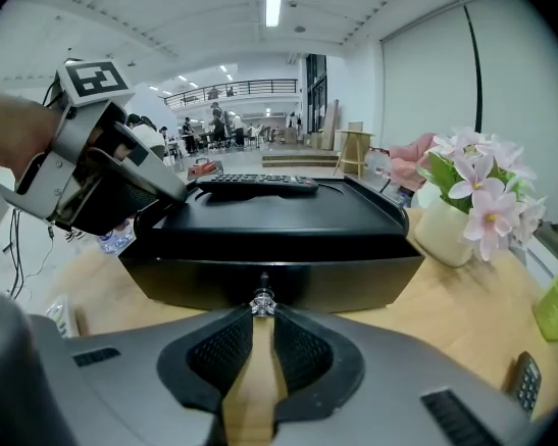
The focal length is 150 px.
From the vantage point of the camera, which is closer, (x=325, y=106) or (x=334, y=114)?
(x=334, y=114)

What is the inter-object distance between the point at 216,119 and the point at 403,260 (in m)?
5.571

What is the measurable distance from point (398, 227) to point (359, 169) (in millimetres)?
2365

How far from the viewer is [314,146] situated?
14.481 feet

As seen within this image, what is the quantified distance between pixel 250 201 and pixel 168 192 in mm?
85

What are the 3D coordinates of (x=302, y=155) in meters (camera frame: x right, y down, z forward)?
(0.540, -1.501, 3.309)

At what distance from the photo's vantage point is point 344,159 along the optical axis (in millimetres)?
2331

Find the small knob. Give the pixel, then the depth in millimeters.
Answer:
[262, 304], 98 millimeters

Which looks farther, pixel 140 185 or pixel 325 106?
pixel 325 106

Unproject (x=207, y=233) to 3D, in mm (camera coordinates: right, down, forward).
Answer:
(-56, 8, 112)

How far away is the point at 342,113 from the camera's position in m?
3.203

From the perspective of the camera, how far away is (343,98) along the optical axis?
9.851 feet

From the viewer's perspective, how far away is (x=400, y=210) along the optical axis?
0.132 metres

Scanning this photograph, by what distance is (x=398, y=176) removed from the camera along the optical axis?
54.84 inches

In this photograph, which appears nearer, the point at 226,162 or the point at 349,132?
the point at 349,132

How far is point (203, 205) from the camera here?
153 mm

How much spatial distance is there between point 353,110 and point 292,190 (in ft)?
12.505

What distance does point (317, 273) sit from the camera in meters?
0.114
